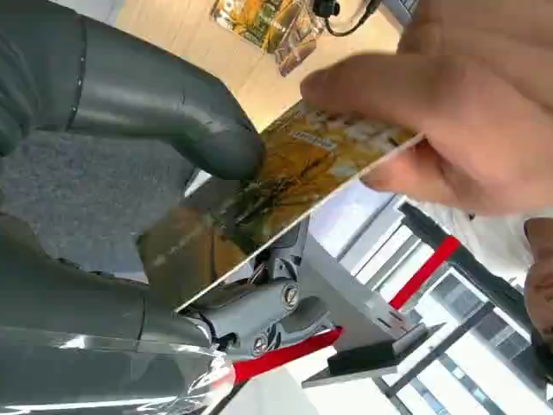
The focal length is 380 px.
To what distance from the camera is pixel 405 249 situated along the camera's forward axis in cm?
373.5

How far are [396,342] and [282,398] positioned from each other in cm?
221.8

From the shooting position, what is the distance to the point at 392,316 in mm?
1195

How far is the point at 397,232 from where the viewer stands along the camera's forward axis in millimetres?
3573

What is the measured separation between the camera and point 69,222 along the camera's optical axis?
1236 mm

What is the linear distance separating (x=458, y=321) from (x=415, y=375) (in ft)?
2.064

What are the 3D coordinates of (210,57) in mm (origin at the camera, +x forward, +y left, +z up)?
(343, 61, 138)

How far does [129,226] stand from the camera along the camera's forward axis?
1433 mm

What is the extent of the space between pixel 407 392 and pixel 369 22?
12.049 ft

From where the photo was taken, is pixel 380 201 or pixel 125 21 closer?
pixel 125 21

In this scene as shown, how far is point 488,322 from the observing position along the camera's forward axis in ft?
10.648

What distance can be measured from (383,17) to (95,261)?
135.8 centimetres

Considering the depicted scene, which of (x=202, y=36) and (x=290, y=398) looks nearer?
(x=202, y=36)

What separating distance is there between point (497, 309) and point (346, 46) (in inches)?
136.23

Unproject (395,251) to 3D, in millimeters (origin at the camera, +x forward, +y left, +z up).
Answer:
(3789, -1187, -438)

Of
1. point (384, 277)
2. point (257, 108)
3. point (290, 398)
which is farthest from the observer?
point (384, 277)

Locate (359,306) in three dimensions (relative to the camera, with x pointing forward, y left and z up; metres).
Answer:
(1.146, -0.250, -0.302)

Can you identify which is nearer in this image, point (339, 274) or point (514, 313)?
point (339, 274)

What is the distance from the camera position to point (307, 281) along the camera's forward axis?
1.222 m

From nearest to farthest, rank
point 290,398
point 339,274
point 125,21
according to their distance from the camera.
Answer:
point 125,21 < point 339,274 < point 290,398

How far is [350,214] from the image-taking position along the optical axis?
112.33 inches

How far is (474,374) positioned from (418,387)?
1.594 ft

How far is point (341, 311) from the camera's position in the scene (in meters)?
1.154
